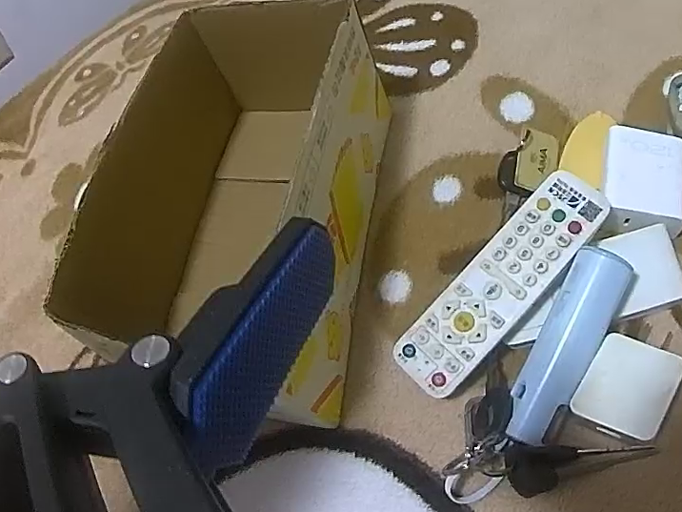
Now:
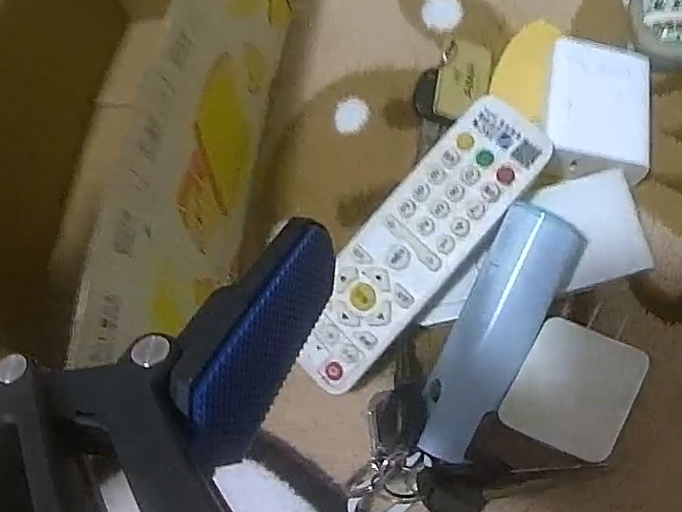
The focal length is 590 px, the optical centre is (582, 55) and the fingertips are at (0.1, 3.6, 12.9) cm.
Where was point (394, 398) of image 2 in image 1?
[486, 400]
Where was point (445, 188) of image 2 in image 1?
[528, 238]
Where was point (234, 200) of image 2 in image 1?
[354, 253]
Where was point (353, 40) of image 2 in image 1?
[445, 131]
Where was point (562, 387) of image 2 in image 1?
[619, 385]
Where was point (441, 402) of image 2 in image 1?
[525, 398]
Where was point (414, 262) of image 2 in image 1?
[505, 294]
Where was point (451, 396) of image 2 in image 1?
[532, 393]
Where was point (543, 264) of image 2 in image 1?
[604, 291]
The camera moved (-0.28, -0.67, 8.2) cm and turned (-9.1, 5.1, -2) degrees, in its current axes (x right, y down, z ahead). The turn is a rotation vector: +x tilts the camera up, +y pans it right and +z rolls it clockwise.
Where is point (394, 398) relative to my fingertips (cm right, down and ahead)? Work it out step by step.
Same point in image 1: (486, 400)
Lens distortion: large, but it mostly cancels out here
With the camera's turn undone = (486, 400) rotated by (9.1, -5.1, 2) degrees = (431, 285)
Disparity in y = 285 - 398 = -113 px
Pixels from centre = 285 - 55 = 230 px
Depth = (focal length · move down - pixels from centre · move ahead) / disparity = (590 · (-0.67) - 230 · 8.2) / (-113) = (-395.3 - 1886) / (-113) = -2281.3 / (-113) = 20.2 cm
Right of the camera ≈ -7.7 cm
Down from the camera ≈ 14.0 cm
Offset = (right, down, depth) - fingertips = (-7.7, 14.0, 20.2) - (0.1, 3.6, 12.9) = (-7.8, 10.4, 7.3) cm
Between the fingers? no
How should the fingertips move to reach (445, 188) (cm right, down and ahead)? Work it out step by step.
Same point in image 1: (528, 238)
Lens distortion: too large to triangulate
Estimated depth ≈ 23.6 cm
Right of the camera ≈ -5.7 cm
Down from the camera ≈ 5.5 cm
Offset = (right, down, depth) - fingertips = (-5.7, 5.5, 23.6) - (0.1, 3.6, 12.9) = (-5.8, 1.9, 10.7) cm
Between the fingers? no
